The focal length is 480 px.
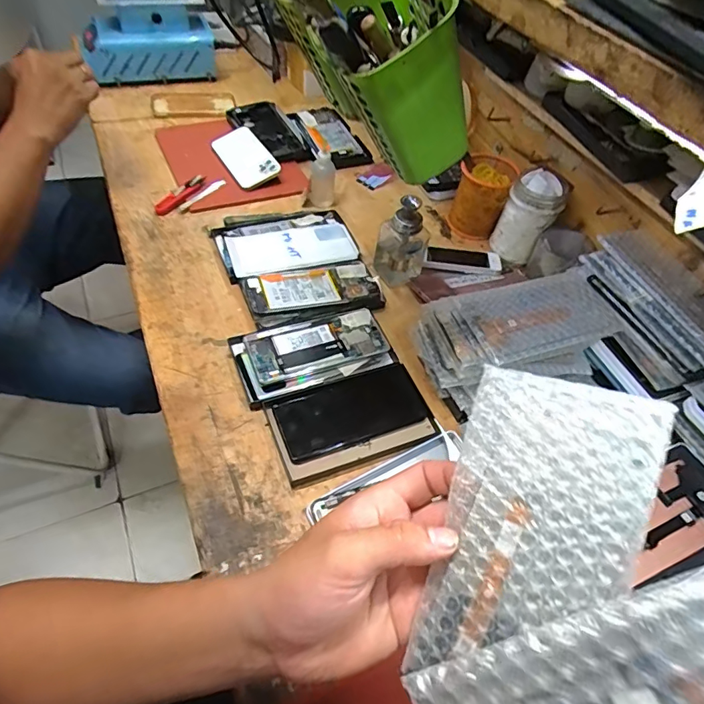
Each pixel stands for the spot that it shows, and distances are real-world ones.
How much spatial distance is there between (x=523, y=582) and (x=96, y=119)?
0.902 meters

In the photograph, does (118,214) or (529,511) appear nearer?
(529,511)

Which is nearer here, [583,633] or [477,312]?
[583,633]

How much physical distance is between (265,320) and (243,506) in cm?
21.8

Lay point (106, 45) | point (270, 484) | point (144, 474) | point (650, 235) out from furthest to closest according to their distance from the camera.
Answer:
point (144, 474)
point (106, 45)
point (650, 235)
point (270, 484)

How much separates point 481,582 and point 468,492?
45 millimetres

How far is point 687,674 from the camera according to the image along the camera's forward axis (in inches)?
7.29

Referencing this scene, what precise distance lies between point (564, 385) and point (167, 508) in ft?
3.513

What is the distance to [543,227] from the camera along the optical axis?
0.650 metres

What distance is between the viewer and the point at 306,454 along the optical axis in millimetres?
494

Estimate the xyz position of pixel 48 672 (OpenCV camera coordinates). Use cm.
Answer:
(-18.3, 19.4, 29.1)

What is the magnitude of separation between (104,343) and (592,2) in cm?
71.6

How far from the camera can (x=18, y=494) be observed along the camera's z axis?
42.17 inches

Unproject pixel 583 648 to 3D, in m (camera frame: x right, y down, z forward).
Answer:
(0.096, 0.123, 0.200)

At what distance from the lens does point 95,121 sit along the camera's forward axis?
79.5 cm

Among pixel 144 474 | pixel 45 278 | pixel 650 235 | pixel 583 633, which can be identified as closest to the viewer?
pixel 583 633

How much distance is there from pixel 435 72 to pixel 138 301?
17.15 inches

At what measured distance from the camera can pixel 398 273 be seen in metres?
0.665

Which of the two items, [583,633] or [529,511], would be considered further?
[529,511]

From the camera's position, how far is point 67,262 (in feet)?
2.936

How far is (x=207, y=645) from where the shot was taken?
0.267 metres

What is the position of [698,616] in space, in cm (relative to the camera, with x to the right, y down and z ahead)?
(13.4, 10.2, 18.7)

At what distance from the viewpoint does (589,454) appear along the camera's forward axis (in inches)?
9.35
